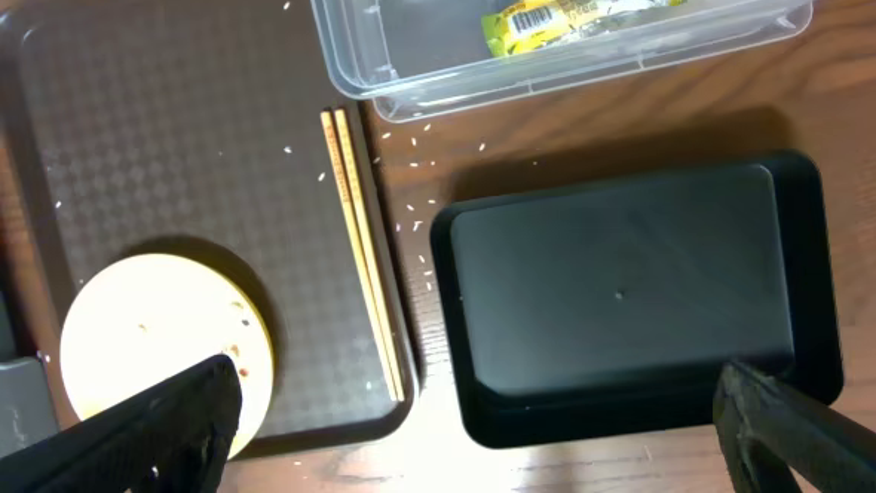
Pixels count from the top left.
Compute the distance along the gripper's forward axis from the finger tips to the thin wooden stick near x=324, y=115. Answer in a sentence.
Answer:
The fingertips would draw even with the thin wooden stick near x=324, y=115 after a forward move of 30.7 cm.
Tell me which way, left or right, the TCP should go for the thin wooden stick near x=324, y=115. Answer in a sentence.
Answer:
Compared with the jaws, the thin wooden stick near x=324, y=115 is off to the left.
